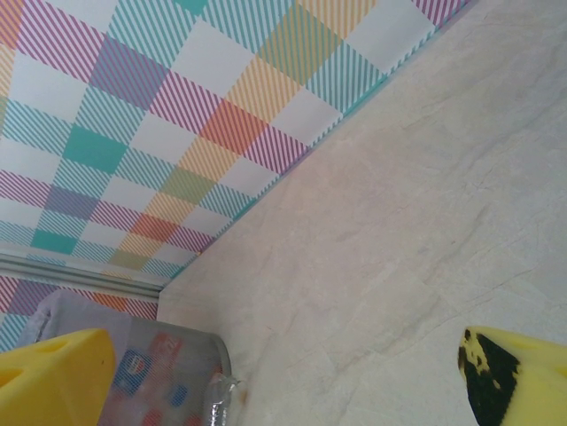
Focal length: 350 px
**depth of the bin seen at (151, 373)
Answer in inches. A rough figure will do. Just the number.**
20

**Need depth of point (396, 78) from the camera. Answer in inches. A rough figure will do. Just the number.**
19

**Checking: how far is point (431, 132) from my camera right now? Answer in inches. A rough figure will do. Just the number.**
16

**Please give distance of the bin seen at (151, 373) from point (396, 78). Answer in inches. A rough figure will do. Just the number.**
22

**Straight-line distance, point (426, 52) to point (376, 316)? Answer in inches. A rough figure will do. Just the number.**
13

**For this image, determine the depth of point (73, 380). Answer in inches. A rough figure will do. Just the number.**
3

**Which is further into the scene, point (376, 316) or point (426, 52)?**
point (426, 52)

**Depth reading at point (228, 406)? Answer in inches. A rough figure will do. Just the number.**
22

